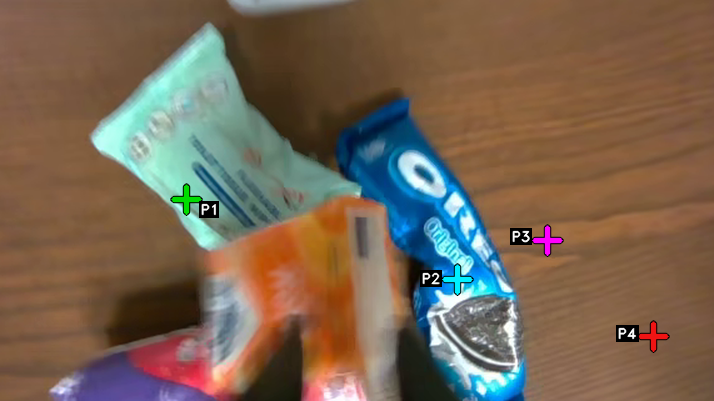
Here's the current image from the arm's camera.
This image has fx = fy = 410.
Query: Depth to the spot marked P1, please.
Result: 0.183 m
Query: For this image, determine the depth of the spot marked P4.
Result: 0.254 m
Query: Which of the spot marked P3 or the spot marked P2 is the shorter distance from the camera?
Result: the spot marked P2
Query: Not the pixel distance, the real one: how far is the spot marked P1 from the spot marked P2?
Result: 0.130 m
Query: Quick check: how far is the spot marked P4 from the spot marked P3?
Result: 0.091 m
